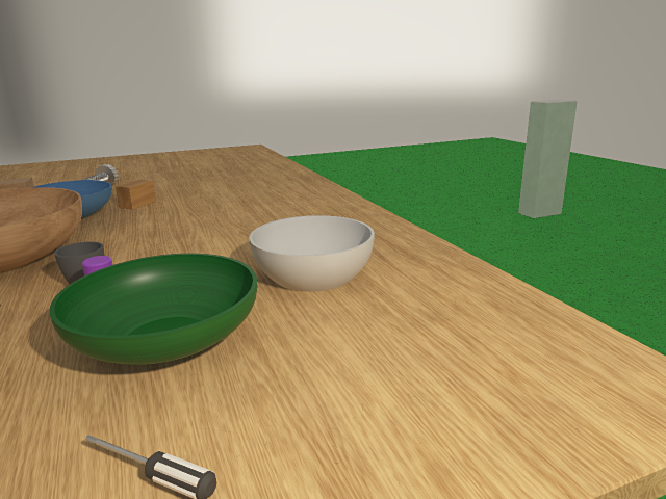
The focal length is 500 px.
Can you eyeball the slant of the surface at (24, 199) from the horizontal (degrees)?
81
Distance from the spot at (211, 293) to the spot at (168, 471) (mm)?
243
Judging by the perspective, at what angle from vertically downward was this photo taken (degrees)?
70
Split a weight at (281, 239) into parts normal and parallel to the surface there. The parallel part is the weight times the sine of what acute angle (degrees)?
69
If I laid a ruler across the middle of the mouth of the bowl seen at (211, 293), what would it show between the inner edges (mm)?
170
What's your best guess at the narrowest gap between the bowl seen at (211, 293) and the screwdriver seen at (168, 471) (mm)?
62
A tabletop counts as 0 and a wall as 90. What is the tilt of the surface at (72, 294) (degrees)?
82
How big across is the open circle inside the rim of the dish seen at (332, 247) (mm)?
140
